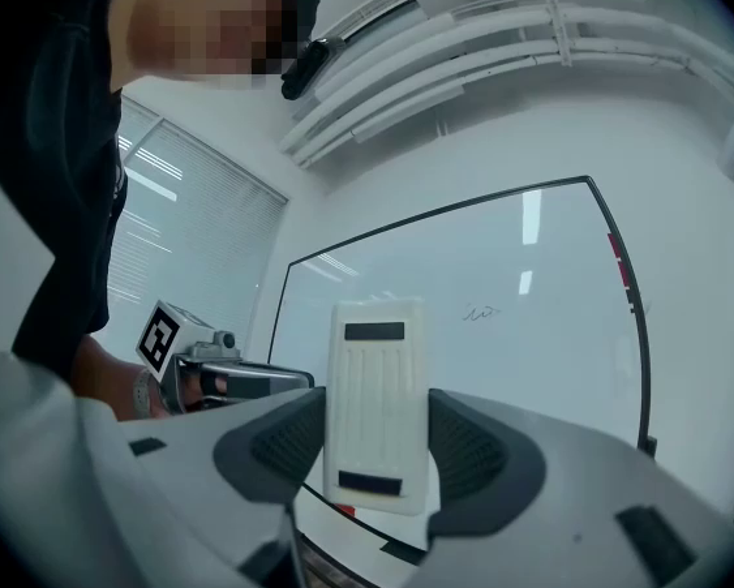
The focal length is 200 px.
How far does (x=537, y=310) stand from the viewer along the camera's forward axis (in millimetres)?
311

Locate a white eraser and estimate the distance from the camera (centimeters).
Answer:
(374, 400), 8.9 centimeters

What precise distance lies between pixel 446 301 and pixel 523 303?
0.17m

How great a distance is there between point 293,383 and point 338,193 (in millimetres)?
1675

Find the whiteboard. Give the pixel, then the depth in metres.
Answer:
(479,351), 0.362 metres

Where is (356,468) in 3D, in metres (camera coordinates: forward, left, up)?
(0.077, 0.006, -0.085)

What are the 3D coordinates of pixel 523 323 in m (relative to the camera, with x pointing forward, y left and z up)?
(0.322, -0.307, -0.060)

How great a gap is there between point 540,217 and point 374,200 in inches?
40.79

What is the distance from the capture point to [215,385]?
153 mm

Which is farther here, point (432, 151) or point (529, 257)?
point (432, 151)

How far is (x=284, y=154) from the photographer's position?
136.6 cm

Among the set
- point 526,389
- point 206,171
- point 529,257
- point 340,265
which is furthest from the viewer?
point 206,171

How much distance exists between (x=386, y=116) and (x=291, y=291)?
1.25 m

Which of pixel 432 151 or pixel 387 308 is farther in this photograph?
pixel 432 151

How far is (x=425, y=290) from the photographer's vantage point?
48.1cm

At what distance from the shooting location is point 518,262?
0.36 metres

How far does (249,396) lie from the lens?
0.15 m

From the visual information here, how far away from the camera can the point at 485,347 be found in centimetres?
35.6

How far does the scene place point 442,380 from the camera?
0.39 metres
